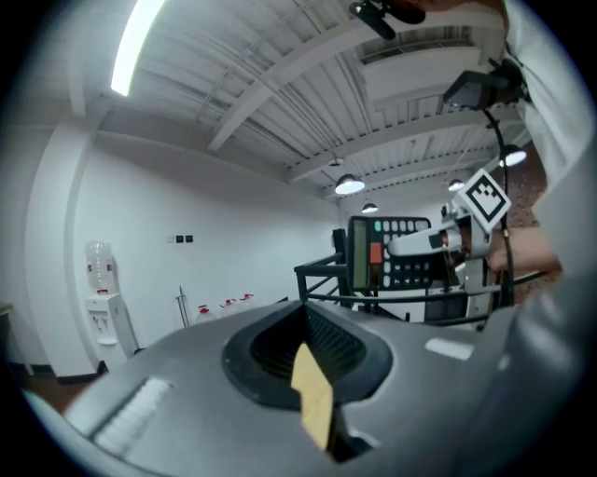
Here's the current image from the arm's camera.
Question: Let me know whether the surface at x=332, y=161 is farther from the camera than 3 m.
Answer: Nope.

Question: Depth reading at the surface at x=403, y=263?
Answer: 0.19 m.

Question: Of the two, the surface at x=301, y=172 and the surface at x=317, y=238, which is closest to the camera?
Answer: The surface at x=301, y=172 is the nearer one.

